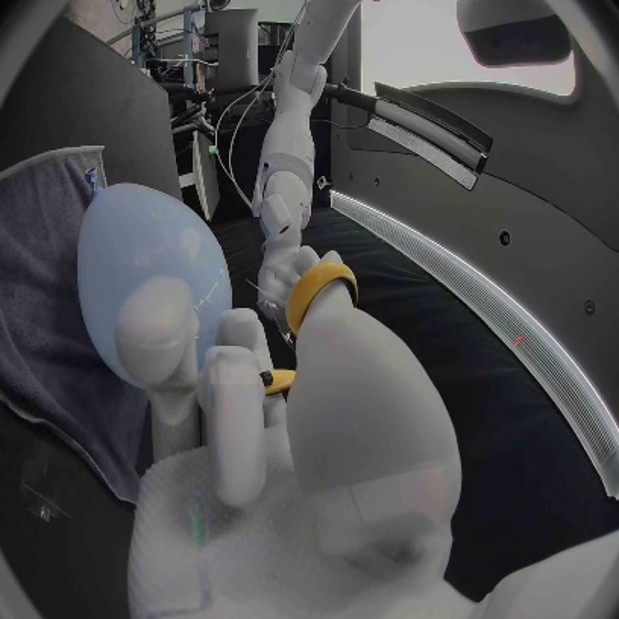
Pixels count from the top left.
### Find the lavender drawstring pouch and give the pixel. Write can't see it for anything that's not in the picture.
can't see it

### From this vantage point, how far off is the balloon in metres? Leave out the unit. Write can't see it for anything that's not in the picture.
0.14

